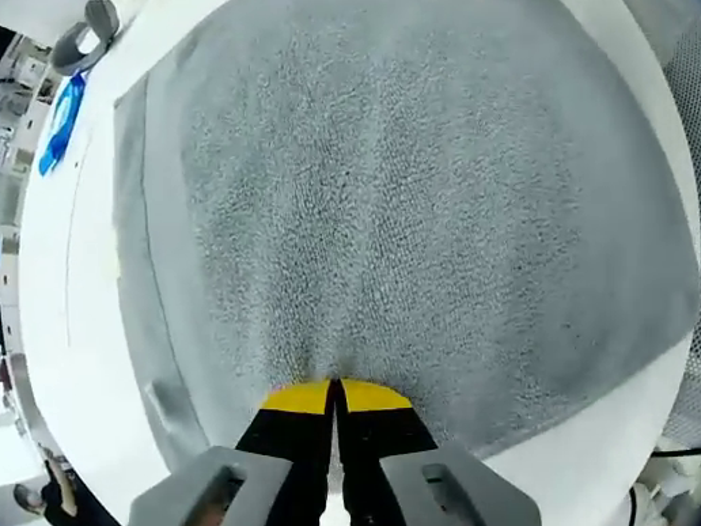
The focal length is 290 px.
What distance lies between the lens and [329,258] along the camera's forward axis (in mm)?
121

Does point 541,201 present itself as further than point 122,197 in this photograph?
No

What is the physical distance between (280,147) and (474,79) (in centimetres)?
10.2

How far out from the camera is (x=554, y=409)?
0.092m

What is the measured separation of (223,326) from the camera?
137mm

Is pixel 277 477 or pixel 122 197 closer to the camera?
pixel 277 477

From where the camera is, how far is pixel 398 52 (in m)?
0.116

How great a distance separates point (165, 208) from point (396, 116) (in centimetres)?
15.0

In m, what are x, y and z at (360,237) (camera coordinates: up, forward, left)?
(0.011, 0.118, -0.004)

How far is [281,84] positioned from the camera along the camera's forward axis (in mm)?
134

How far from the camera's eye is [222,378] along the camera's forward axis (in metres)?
0.134

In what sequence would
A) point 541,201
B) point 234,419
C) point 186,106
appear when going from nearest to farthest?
point 541,201
point 234,419
point 186,106

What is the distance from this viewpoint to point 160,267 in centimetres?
15.6

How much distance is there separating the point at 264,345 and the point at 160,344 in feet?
0.292

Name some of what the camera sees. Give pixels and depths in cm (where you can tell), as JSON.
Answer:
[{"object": "grey terry towel", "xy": [398, 190], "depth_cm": 11.5}, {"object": "white table", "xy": [72, 286]}]

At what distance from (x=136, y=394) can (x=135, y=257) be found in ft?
0.376

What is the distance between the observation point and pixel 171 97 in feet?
0.542

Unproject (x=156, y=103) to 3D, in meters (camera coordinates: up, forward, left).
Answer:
(0.130, 0.171, 0.161)
